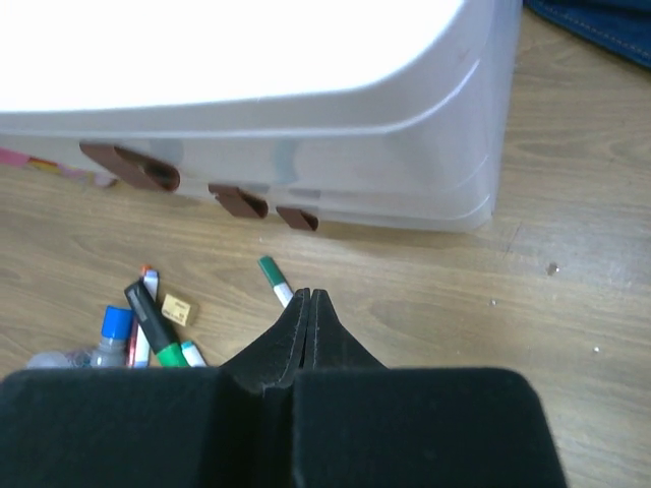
Of the point at x=145, y=327 and the point at x=425, y=261, the one sitting further away is the point at x=145, y=327.
The depth of the point at x=177, y=116 exceeds that of the point at x=327, y=102 by 2 centimetres.
From where the picture was taken, the point at x=473, y=171 is about 16 centimetres away.
The camera is separated from the point at x=348, y=177 by 15 centimetres.
Between the point at x=177, y=116 and the point at x=473, y=171, the distance is 11 centimetres.
The point at x=17, y=299 lies at roughly 51 centimetres from the camera.
